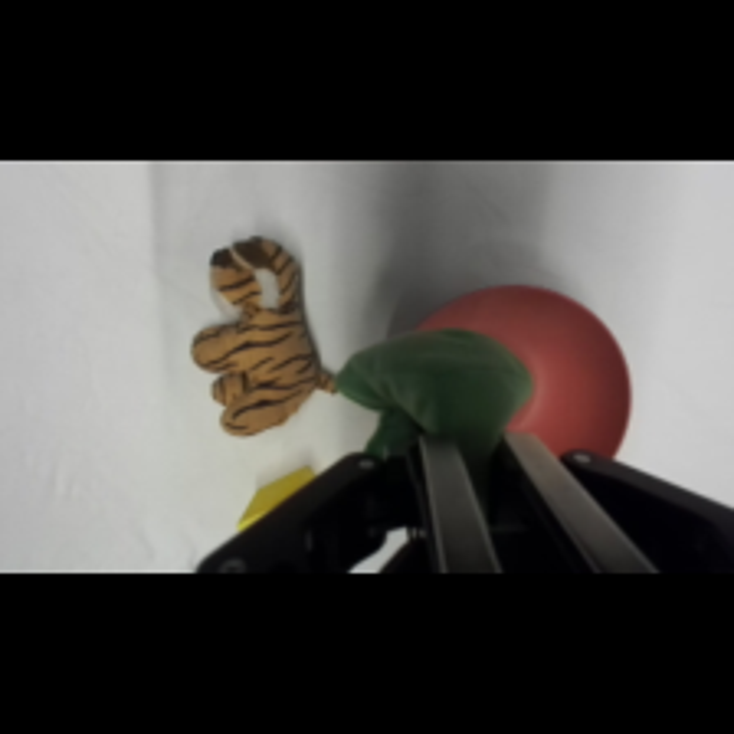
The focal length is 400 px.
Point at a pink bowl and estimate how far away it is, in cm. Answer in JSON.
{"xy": [575, 358], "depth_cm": 29.1}
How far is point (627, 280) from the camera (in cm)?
30.9
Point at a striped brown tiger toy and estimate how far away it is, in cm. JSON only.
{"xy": [260, 339], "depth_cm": 26.8}
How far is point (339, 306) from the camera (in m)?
0.318
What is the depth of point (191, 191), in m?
0.302
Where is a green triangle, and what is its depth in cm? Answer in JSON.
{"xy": [434, 385], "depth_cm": 13.0}
